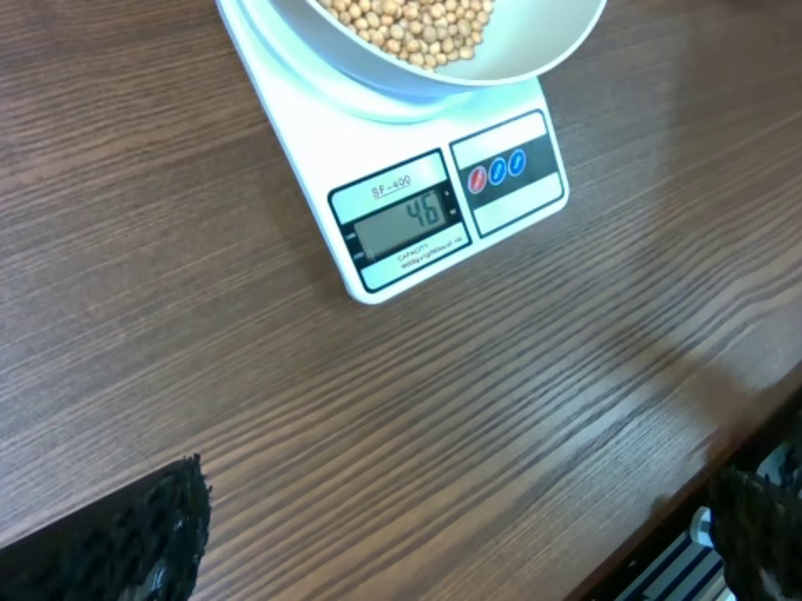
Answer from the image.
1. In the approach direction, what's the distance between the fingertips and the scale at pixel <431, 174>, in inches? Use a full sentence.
In the gripper's forward direction, the gap from the tips to the scale at pixel <431, 174> measures 8.4 in.
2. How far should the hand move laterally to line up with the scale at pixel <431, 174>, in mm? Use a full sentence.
The off-center distance of the scale at pixel <431, 174> from the gripper centerline is 21 mm to the left.
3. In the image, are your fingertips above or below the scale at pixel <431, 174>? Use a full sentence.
In the image, the fingertips are below the scale at pixel <431, 174>.
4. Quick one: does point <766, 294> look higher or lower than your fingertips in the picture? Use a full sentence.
In the picture, point <766, 294> appears higher than the fingertips.
